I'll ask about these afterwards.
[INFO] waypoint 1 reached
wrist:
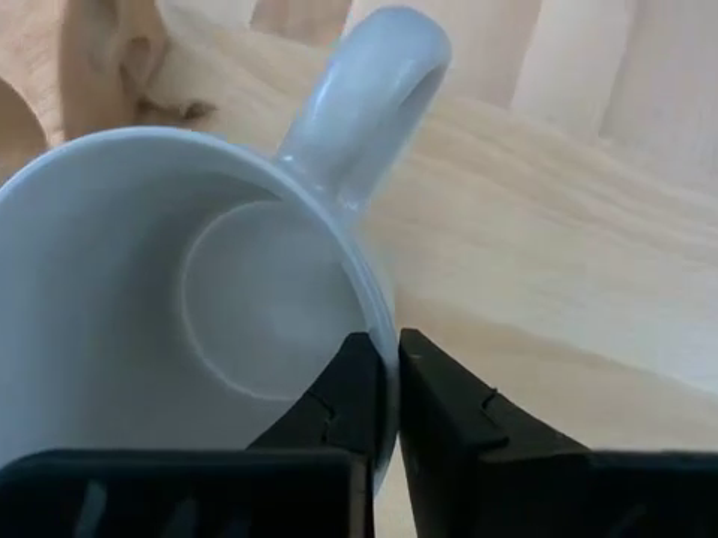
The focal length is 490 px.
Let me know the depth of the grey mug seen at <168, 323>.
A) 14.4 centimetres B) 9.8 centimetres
A)
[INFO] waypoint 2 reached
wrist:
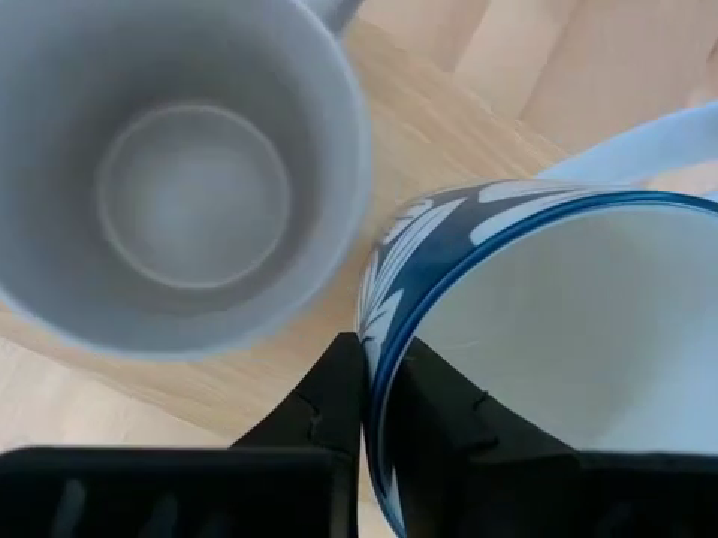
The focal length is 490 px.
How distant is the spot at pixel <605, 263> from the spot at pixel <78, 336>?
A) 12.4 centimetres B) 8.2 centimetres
A)
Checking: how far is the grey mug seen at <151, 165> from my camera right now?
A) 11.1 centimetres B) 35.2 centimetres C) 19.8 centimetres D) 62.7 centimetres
C)
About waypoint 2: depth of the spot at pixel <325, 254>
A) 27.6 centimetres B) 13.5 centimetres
B)
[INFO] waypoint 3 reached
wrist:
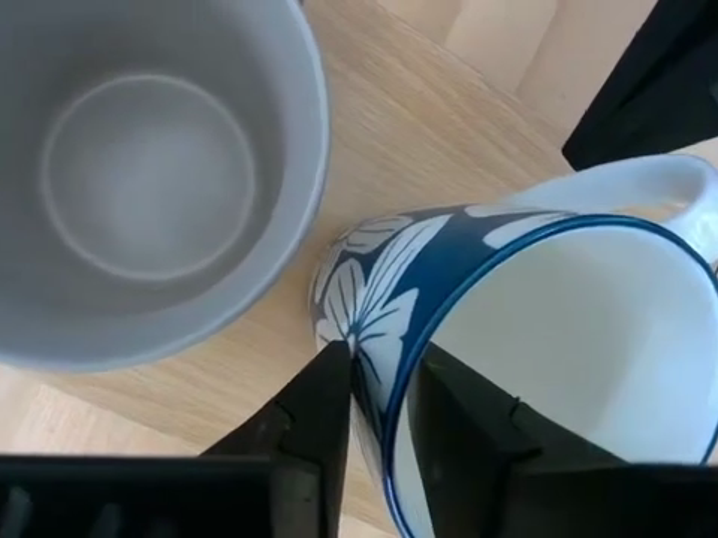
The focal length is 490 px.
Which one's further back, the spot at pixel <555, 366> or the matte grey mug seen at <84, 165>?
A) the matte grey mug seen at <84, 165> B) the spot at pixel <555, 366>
A)
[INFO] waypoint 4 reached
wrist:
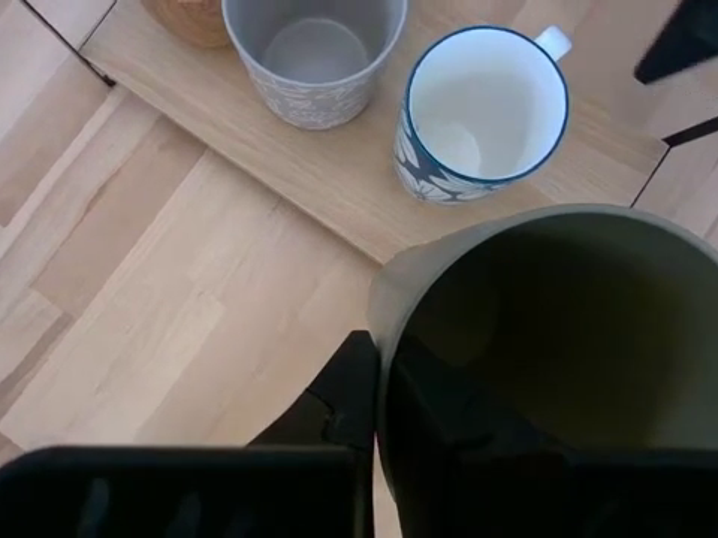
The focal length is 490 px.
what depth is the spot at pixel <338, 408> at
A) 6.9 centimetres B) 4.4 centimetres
A)
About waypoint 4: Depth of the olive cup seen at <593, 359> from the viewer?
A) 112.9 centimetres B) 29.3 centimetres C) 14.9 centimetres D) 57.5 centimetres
C)
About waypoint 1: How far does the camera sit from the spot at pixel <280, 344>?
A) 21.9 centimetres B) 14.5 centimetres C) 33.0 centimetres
B)
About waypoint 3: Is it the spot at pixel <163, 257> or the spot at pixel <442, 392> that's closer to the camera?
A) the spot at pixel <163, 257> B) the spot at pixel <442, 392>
B)
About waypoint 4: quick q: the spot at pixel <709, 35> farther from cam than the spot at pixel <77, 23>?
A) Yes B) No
B)
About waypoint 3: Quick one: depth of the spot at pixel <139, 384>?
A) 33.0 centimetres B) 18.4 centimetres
B)
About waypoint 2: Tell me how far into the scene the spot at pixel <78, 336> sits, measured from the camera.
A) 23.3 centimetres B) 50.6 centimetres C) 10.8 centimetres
C)
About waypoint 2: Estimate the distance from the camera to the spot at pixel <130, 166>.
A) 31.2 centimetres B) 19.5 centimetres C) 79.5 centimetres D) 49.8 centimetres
B)
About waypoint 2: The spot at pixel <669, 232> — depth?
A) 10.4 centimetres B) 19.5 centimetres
A)
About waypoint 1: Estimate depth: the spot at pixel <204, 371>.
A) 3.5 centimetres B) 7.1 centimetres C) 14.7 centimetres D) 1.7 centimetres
C)
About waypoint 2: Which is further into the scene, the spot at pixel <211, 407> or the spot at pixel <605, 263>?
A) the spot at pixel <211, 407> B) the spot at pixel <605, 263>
A)
